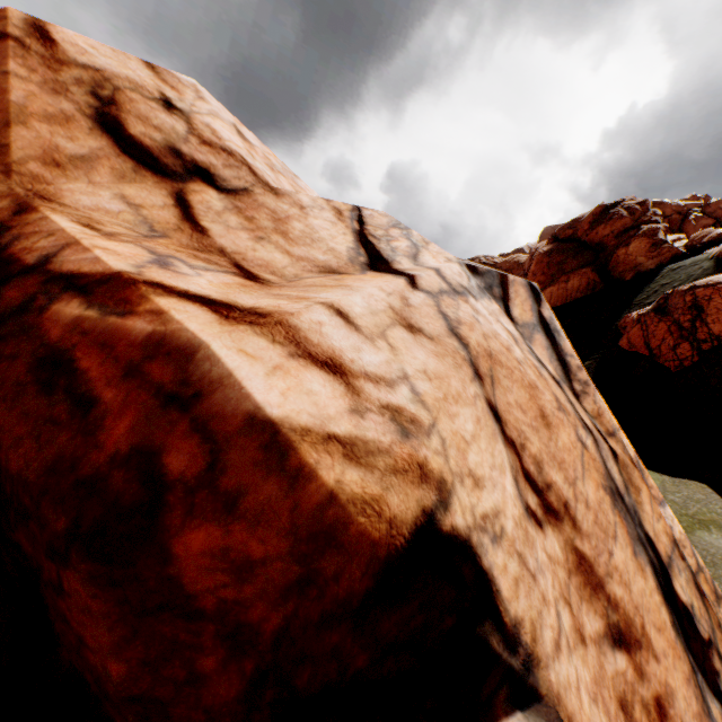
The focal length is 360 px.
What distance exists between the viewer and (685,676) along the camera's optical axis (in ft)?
14.6

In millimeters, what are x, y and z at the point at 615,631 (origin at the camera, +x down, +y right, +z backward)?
(2796, 2633, -3736)

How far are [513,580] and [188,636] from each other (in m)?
2.05

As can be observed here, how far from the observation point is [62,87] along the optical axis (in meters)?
3.28

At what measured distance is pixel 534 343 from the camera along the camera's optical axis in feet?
19.5

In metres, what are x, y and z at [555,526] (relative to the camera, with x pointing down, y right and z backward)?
(1.69, 2.00, -3.70)

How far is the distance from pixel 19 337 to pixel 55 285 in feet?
1.21

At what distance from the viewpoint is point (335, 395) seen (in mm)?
2158

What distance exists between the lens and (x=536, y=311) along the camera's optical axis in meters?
6.36

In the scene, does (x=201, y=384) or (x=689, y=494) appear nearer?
(x=201, y=384)

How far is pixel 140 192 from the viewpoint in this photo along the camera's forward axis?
3.39m

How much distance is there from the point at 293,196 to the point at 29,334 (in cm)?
339

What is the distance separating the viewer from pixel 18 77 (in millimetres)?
3084

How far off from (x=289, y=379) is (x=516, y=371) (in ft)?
10.8

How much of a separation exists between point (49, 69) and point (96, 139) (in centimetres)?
70

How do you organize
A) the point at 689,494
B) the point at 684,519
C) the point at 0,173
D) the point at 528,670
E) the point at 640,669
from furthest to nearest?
the point at 689,494
the point at 684,519
the point at 640,669
the point at 0,173
the point at 528,670

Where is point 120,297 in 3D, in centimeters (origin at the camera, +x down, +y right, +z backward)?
(-37, -141, -212)

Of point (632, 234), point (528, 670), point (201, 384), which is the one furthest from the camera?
point (632, 234)

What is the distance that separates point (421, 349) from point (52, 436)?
98.2 inches

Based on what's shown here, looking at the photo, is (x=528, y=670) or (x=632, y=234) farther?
(x=632, y=234)

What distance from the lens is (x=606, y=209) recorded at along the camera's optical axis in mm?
31391

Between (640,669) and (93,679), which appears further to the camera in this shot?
(640,669)

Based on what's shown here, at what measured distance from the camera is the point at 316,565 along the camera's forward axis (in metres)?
1.67
